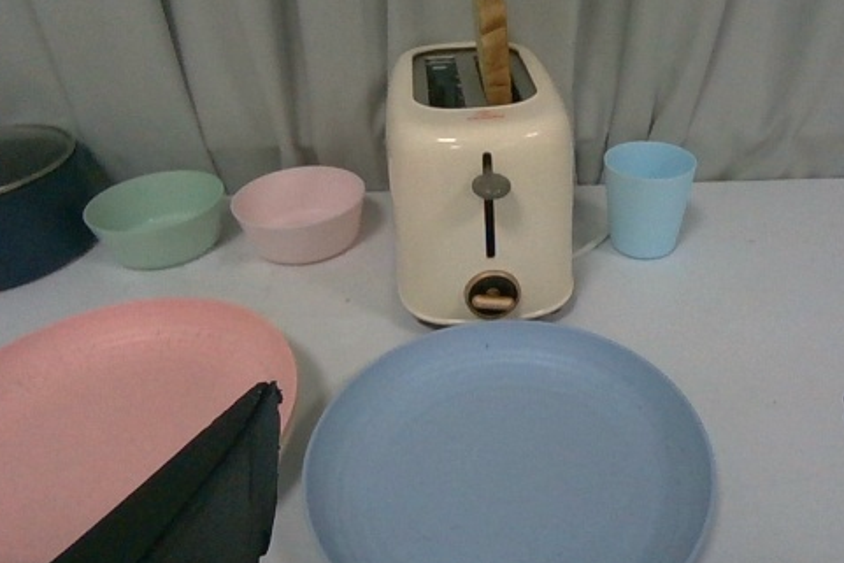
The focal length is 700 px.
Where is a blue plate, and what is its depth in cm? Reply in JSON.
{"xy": [507, 476], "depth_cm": 40.2}
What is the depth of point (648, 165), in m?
0.618
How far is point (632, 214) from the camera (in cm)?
58.2
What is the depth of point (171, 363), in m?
0.493
